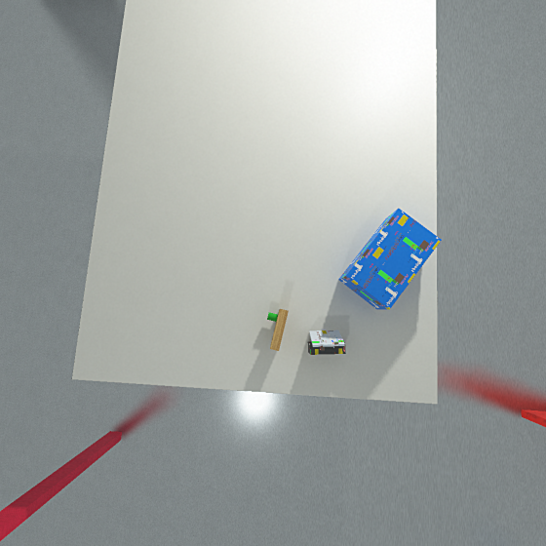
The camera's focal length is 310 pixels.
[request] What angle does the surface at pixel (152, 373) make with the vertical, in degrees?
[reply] 90
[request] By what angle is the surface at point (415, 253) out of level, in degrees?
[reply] 0
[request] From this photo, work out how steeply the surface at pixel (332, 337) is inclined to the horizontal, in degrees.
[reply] 65
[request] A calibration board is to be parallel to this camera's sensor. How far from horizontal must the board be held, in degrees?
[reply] 7
